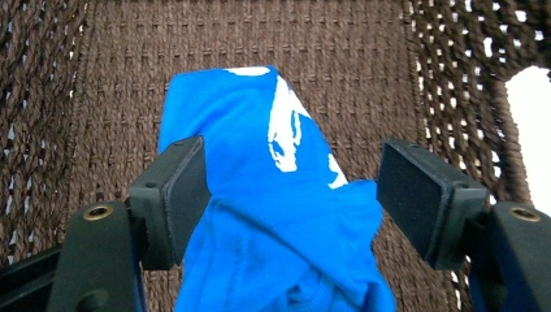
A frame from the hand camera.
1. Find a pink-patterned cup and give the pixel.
Not in frame.
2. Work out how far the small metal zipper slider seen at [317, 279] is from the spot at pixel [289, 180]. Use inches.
Not in the image.
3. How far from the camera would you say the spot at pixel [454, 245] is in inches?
2.9in.
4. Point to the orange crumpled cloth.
Not in view.
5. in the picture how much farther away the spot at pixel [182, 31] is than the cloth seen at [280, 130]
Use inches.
2.1in.
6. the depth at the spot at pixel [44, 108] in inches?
6.5in.
